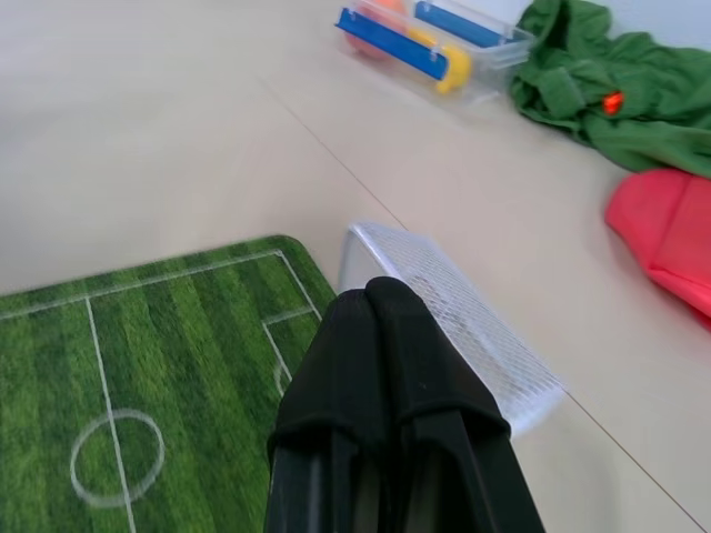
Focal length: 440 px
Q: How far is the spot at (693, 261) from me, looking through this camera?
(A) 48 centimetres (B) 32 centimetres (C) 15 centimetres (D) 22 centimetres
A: (B)
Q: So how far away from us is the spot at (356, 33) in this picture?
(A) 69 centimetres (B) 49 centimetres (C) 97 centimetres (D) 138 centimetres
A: (B)
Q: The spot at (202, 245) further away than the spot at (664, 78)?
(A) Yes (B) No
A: (B)
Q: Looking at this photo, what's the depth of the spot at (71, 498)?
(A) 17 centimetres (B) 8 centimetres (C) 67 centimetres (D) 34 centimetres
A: (A)
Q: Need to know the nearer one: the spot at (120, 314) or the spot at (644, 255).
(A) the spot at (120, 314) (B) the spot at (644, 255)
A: (A)
